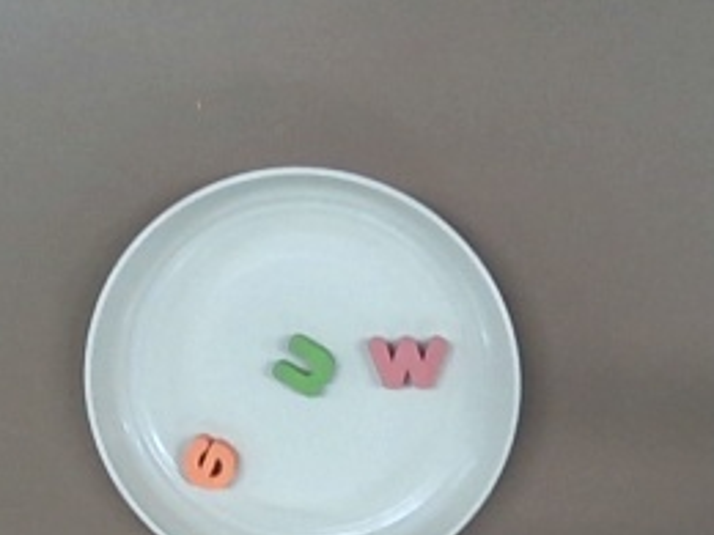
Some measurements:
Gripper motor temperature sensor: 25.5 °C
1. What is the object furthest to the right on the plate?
a pink letter W
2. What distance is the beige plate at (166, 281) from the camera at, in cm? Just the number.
49.2
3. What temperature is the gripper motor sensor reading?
The gripper motor sensor reads 25.5 °C.
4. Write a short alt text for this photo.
Three colourful toy letters lie on a pale round plate on a brownish-grey surface.
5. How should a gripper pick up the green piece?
Pinch it gently by its outer sides
